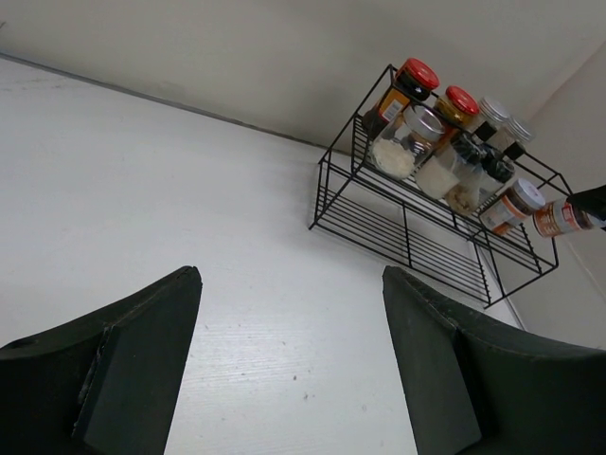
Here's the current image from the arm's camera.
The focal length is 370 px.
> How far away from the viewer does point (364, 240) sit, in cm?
71.2 cm.
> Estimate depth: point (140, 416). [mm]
95 mm.
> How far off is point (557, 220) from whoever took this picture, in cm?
57.7 cm.
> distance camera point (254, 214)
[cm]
61.1 cm.
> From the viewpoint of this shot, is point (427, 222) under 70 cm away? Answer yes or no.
No.
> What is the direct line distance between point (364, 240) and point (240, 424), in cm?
40.4 cm.
